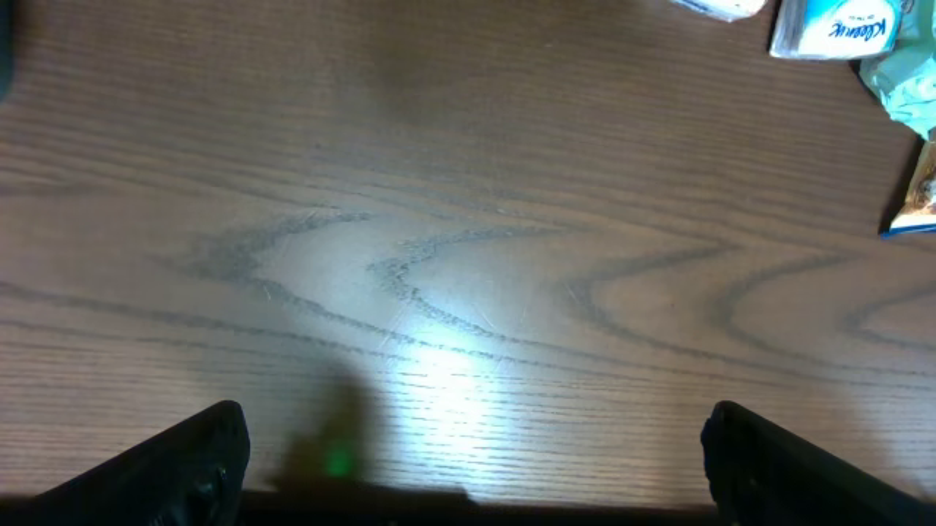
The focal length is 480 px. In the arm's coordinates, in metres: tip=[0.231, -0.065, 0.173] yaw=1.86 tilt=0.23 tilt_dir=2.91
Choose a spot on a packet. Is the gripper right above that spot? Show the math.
Packet: pixel (829, 29)
Going straight down, the gripper lands at: (432, 239)
Error right in the picture ≈ 0.195 m
Error up in the picture ≈ 0.111 m
Picture right, in the arm's axes = (cos(yaw), sin(yaw)) = (cos(1.86), sin(1.86)) = (-0.285, 0.958)
Picture up, in the arm's axes = (-sin(yaw), cos(yaw)) = (-0.958, -0.285)
Move = error right × picture right + error up × picture up = 0.195 × (-0.285, 0.958) + 0.111 × (-0.958, -0.285) = (-0.162, 0.155) m
Goal = tip + move = (0.231, -0.065) + (-0.162, 0.155) = (0.069, 0.090) m
Distance to move = √((-0.162)² + 0.155²) = 0.224 m
Lined up (within 0.02 m)? 0.224 ≥ 0.02, so no
